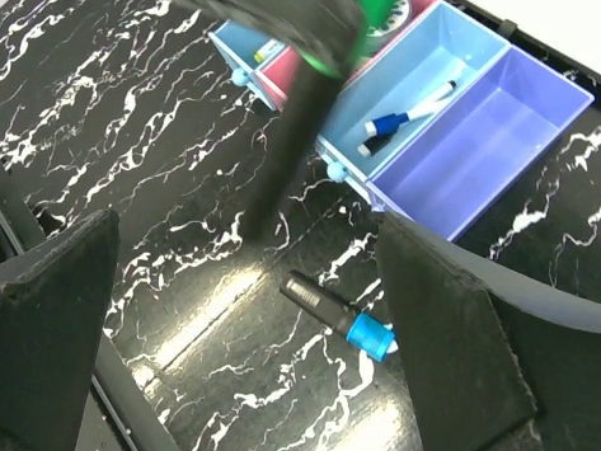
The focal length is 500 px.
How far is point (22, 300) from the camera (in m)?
0.089
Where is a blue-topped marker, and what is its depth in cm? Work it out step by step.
Location: (355, 325)
Edges: (284, 278), (388, 349)
Size in pixels = √((388 − 284)² + (349 − 278)²) = 126 px
Actual size ≈ 10.6 cm
Distance = focal length × actual size / size in pixels = 500 × 10.6 / 126 = 42.1 cm
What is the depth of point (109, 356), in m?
0.493
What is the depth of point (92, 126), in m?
0.609
